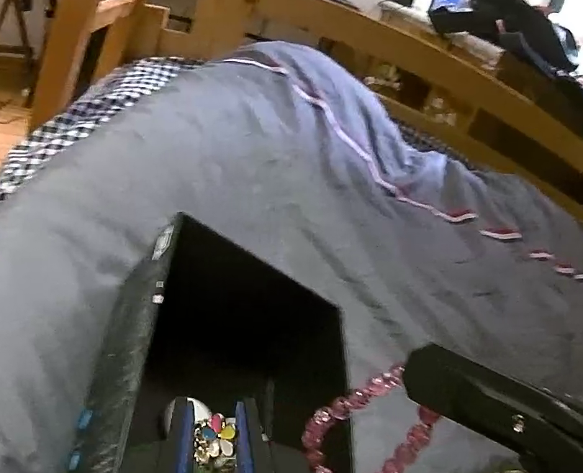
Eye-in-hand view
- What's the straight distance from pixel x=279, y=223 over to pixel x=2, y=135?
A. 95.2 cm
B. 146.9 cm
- B
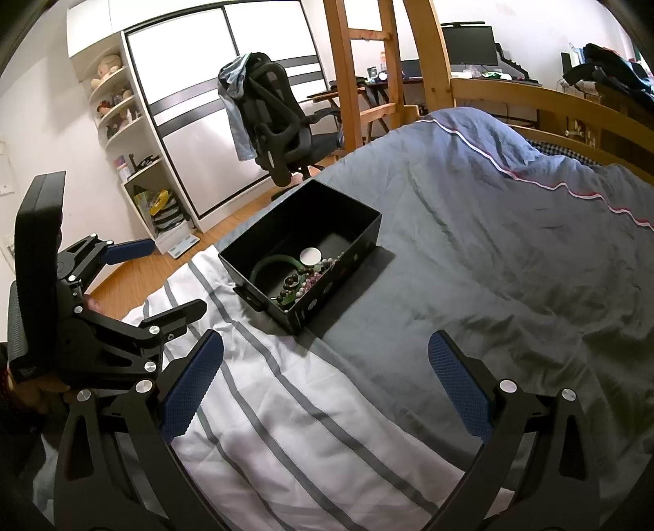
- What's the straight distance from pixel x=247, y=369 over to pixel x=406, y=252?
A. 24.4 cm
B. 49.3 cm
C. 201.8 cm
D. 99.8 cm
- A
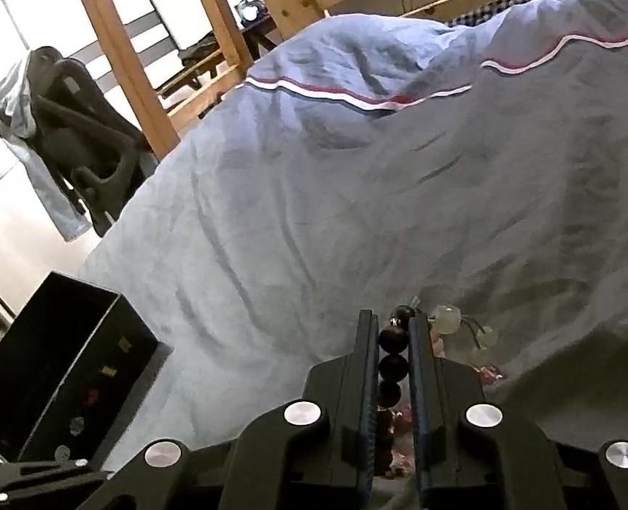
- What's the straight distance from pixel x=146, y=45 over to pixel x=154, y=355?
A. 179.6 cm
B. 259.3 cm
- B
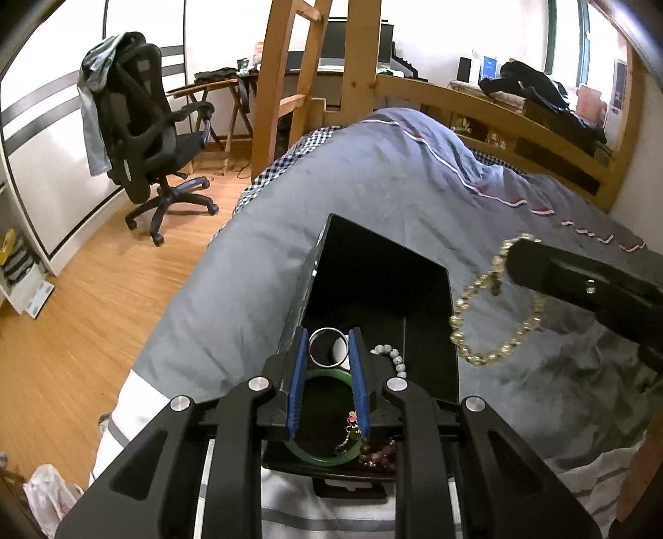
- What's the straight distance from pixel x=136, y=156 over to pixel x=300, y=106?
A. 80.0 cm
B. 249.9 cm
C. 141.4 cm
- A
